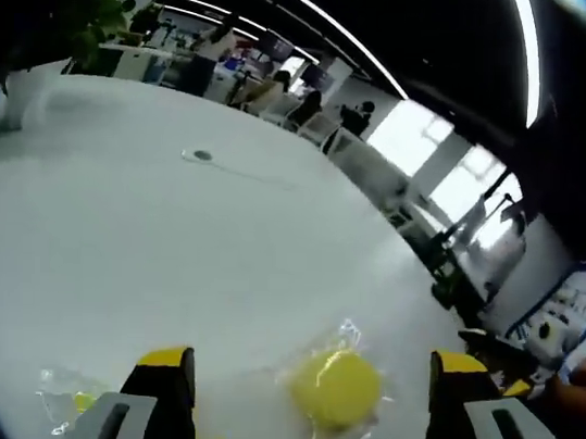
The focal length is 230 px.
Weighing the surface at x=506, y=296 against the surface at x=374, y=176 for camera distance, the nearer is the surface at x=374, y=176.
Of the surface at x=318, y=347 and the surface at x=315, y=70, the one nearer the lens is the surface at x=318, y=347.
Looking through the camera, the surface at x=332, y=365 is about 16.6 centimeters away.
